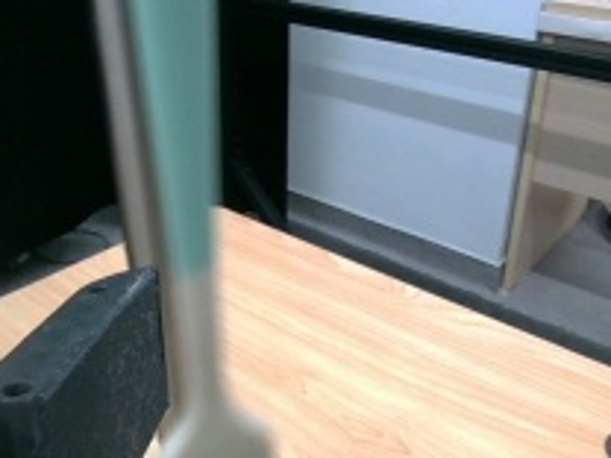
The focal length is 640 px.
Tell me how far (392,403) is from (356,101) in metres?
1.341

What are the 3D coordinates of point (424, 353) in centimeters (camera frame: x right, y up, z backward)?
(10.5, -11.0, -54.9)

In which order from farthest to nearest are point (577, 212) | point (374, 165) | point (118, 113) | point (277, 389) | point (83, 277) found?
1. point (577, 212)
2. point (374, 165)
3. point (83, 277)
4. point (277, 389)
5. point (118, 113)

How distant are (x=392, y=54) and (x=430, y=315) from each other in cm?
115.0

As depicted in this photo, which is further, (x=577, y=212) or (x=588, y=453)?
(x=577, y=212)

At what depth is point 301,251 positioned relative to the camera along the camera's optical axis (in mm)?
710

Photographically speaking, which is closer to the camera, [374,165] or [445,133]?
[445,133]

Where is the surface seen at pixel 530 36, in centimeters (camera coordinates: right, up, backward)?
(49.2, 41.9, -138.2)

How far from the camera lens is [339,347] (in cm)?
55.7

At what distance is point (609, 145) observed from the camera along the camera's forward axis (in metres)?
1.386

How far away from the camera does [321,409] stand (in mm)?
492

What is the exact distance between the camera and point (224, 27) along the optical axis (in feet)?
4.891

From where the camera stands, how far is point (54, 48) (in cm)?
142.8

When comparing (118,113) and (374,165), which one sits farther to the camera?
(374,165)

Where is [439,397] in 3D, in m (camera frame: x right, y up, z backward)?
(0.107, -0.135, -0.499)

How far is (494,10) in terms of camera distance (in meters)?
1.412

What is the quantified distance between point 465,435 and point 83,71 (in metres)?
1.313

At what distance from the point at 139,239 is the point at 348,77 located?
1.614 meters

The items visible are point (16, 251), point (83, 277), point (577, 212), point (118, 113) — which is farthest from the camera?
point (577, 212)

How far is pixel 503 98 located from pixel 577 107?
0.543 feet

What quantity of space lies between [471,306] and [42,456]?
5.395ft

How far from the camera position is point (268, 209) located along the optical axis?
1809 mm

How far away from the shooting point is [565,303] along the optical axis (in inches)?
64.53
